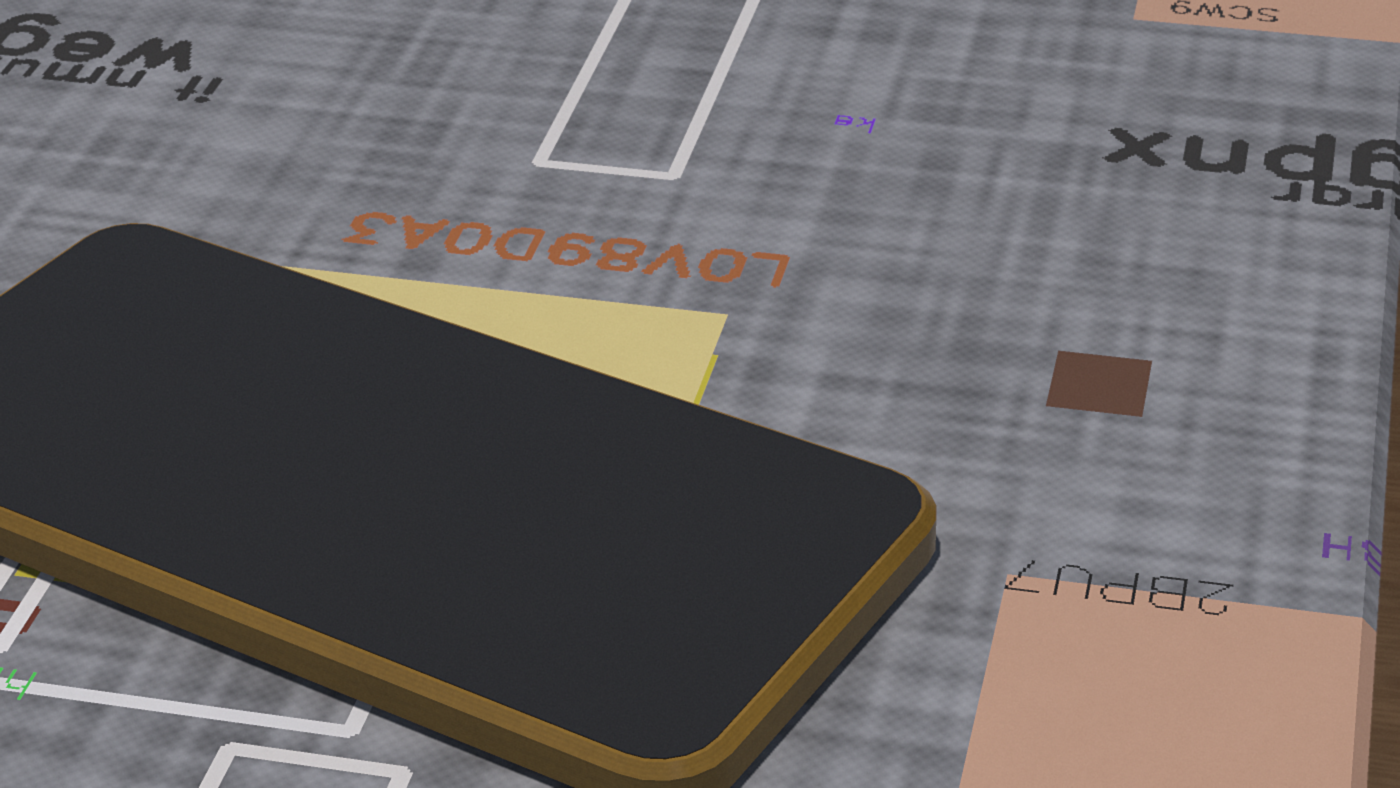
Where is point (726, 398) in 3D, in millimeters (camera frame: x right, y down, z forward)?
(4, 1, 430)

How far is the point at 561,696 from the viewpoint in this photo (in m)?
0.364

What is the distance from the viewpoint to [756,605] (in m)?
0.378

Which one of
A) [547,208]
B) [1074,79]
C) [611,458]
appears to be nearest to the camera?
[611,458]

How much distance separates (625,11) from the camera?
0.529 meters

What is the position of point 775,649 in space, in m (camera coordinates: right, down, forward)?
(0.009, 0.031, 0.371)

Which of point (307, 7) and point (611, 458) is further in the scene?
point (307, 7)

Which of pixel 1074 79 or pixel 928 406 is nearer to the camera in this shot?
pixel 928 406

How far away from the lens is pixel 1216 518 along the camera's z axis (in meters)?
0.405

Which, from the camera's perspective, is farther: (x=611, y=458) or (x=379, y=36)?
(x=379, y=36)

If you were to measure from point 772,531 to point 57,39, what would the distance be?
0.642ft

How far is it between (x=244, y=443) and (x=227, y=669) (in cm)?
3.9

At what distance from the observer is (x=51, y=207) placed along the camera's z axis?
1.564 feet

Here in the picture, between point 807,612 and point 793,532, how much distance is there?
1.7 cm

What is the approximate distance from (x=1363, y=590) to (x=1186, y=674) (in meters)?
0.030

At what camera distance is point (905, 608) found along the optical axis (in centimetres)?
39.0

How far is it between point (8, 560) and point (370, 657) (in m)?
0.060

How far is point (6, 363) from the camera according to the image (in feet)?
1.395

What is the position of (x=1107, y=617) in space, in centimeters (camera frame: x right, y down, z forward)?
(5.2, 2.9, 38.8)

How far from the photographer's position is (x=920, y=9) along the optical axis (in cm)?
52.8

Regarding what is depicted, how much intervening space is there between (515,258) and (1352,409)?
0.127 meters

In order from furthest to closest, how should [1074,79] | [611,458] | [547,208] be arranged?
[1074,79] > [547,208] > [611,458]

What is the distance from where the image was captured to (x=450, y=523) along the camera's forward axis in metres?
0.393
